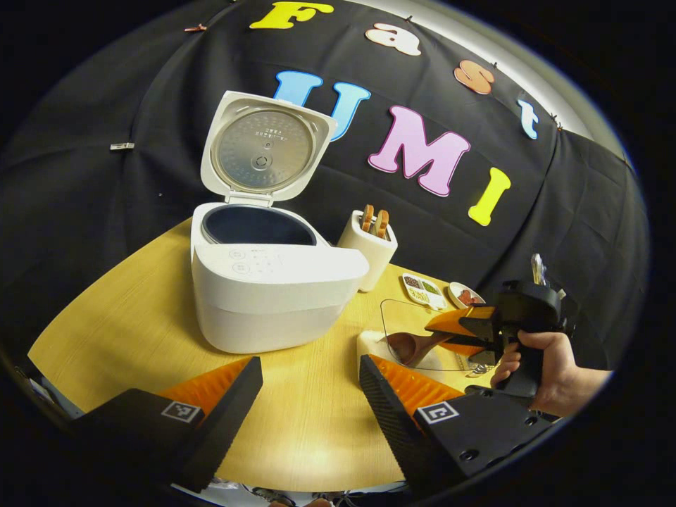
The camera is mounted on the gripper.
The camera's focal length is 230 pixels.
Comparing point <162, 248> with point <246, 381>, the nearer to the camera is point <246, 381>.
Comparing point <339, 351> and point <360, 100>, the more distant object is point <360, 100>.
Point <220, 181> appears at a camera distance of 38.2 cm.
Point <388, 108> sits 61.8 cm from the camera.
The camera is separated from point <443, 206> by 81.3 cm.
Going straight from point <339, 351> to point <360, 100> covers 82.9 cm.
